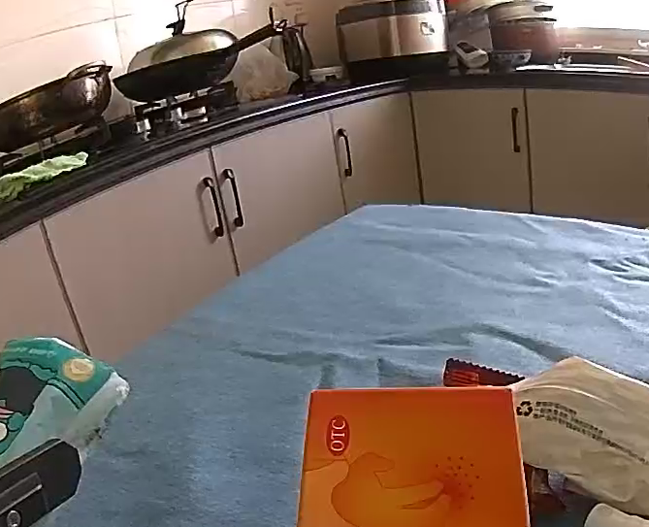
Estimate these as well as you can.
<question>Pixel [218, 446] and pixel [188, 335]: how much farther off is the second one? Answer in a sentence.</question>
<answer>That's about 123 mm.</answer>
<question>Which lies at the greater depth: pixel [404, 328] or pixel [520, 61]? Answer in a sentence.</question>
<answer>Pixel [520, 61] is further away.</answer>
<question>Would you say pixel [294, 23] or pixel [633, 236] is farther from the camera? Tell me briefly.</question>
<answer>Farther: pixel [294, 23]</answer>
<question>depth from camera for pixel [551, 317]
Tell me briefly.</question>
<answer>Maybe 335 mm.</answer>
